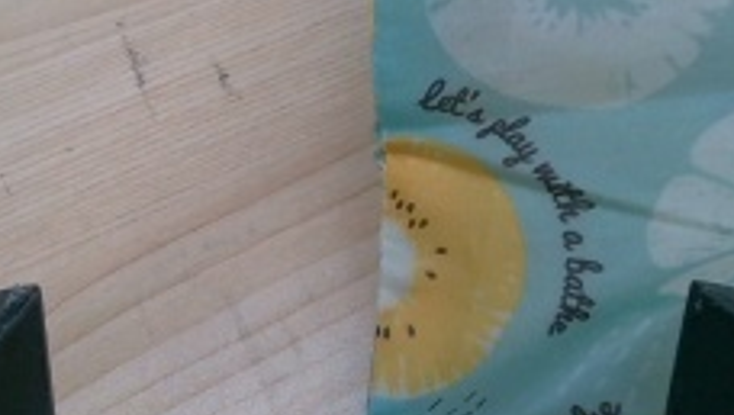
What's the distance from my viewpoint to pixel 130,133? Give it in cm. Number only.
18.0

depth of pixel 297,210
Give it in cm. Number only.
16.3

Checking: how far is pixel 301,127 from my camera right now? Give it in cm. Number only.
17.7

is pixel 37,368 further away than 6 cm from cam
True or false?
True

